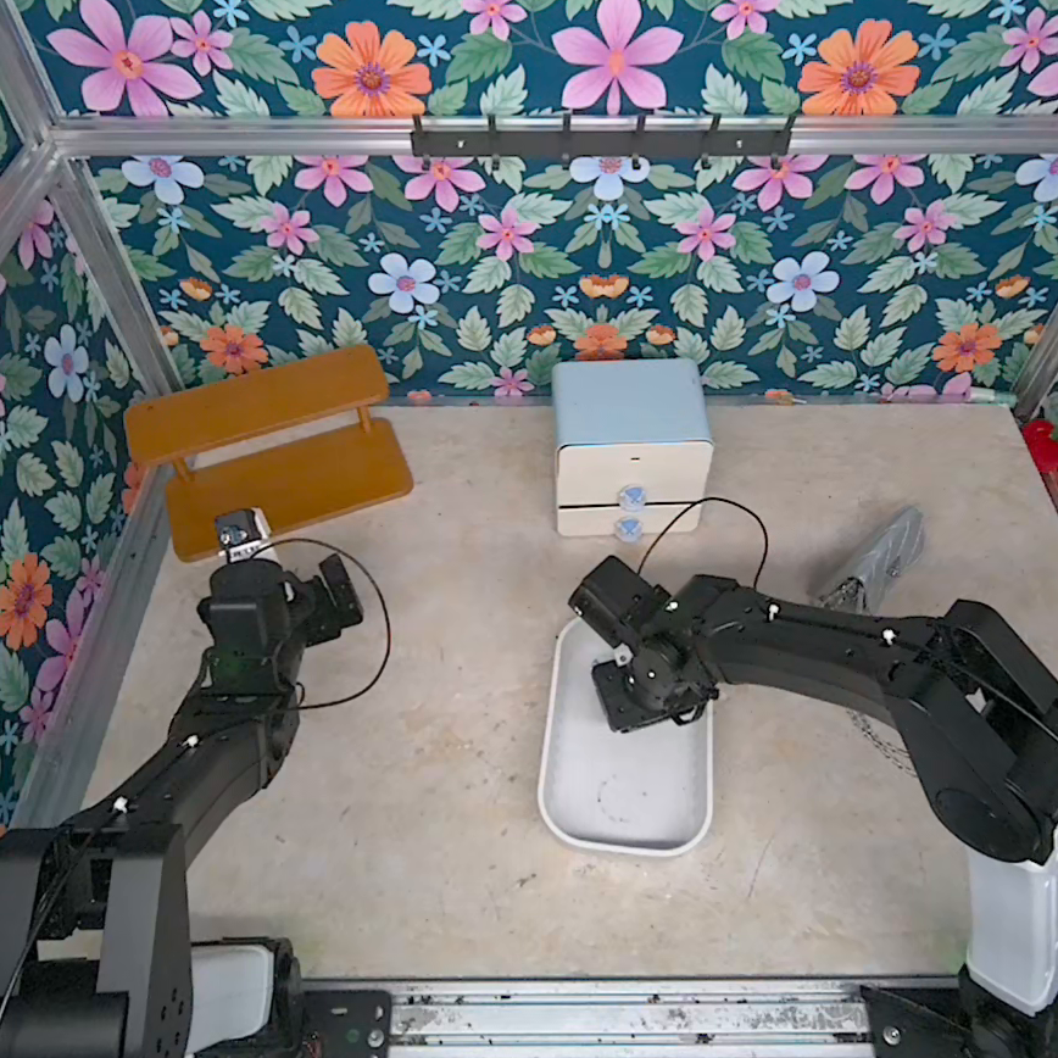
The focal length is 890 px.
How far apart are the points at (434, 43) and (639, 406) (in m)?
0.428
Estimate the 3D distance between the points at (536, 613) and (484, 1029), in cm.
40.8
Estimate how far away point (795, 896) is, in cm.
83.1
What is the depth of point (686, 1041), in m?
0.762
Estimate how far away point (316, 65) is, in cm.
90.2
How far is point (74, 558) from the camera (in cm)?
105.2
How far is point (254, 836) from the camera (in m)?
0.860
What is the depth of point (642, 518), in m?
1.051
